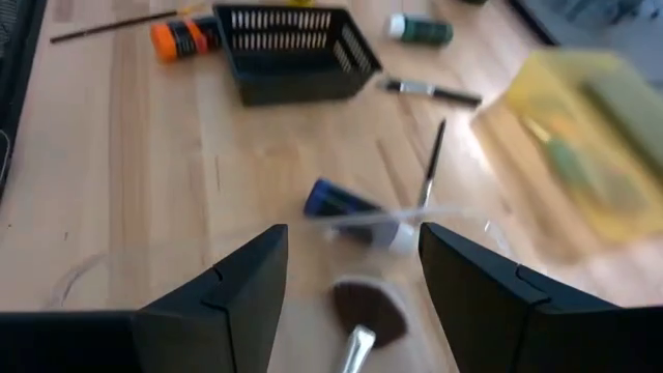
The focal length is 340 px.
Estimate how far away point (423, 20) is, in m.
0.47
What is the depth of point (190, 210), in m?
0.27
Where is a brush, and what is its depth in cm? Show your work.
Pixel: (369, 307)
Edges: (341, 325), (405, 318)
Apparent size = sqrt((405 - 341)^2 + (325 - 318)^2) = 64 px
Actual size ≈ 5.0 cm
Depth = focal length * actual size / apparent size = 340 * 5.0 / 64 = 26.6 cm
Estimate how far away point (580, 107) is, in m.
0.51
